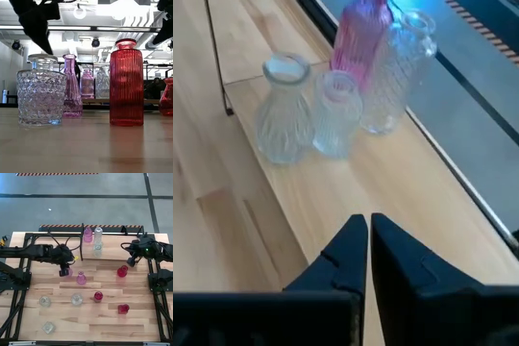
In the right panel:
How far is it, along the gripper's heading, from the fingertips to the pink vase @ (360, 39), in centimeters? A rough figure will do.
27
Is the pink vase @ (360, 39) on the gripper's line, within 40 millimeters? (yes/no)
no
